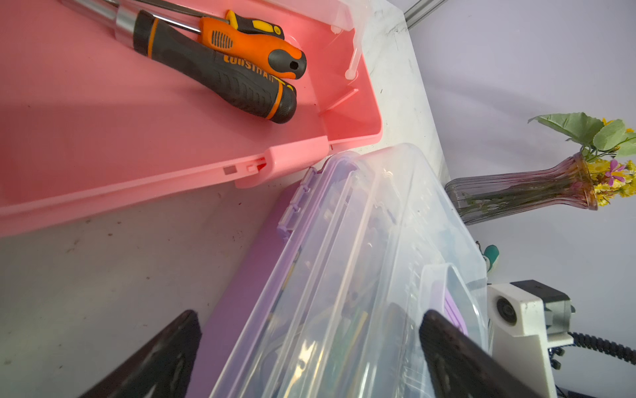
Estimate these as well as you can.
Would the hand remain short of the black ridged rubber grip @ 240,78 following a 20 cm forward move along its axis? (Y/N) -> N
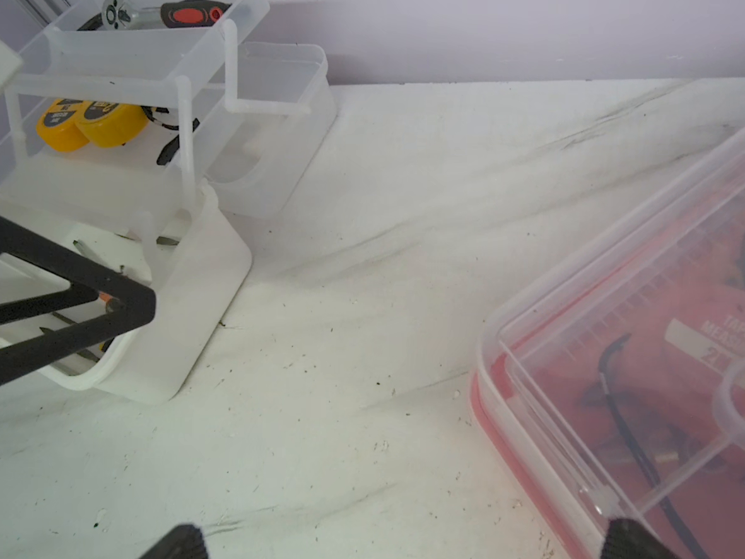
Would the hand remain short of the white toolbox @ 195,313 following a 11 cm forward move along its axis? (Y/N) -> Y
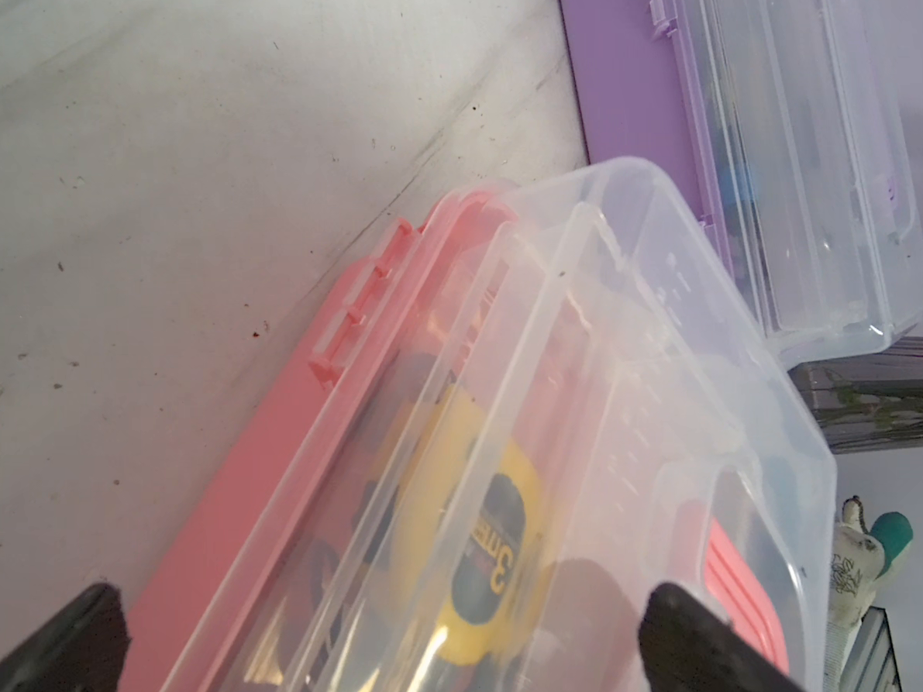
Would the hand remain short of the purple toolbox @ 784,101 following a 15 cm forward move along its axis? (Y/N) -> Y
